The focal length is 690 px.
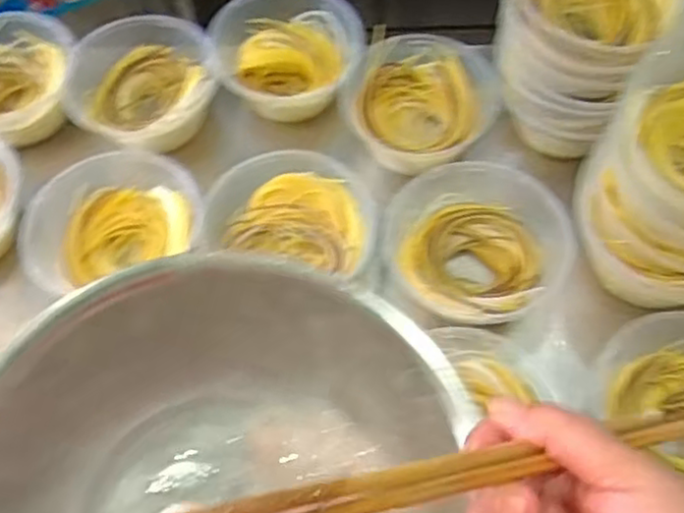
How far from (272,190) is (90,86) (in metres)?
0.266

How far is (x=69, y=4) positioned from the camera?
151.4 cm

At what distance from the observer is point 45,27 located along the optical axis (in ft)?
2.699

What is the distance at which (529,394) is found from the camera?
1.892 feet

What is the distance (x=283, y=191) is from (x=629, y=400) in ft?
1.268

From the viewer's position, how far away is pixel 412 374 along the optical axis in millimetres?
415

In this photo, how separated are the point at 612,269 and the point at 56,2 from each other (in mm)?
1314

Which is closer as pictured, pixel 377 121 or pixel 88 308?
pixel 88 308

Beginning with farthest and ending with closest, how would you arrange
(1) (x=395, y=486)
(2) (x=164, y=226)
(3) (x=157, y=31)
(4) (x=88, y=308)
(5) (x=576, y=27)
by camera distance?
(3) (x=157, y=31) → (2) (x=164, y=226) → (5) (x=576, y=27) → (4) (x=88, y=308) → (1) (x=395, y=486)

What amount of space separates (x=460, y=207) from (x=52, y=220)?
417mm

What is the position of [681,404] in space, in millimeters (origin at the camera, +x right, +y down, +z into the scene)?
(298, 130, 606)

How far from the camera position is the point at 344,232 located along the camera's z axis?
688 millimetres

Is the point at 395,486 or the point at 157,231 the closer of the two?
the point at 395,486

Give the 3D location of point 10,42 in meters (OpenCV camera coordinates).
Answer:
(-0.404, -0.260, 0.842)

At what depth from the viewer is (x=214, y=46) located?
2.596ft

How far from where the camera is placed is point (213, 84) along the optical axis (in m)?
0.759

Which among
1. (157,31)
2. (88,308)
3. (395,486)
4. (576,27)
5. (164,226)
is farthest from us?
(157,31)

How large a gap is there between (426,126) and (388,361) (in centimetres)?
44.2

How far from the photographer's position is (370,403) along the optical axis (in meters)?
0.452

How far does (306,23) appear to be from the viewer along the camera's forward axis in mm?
831

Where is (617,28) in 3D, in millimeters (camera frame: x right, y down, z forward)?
(250, -206, 626)

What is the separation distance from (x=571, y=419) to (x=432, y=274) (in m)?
0.398

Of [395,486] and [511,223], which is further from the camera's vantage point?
[511,223]
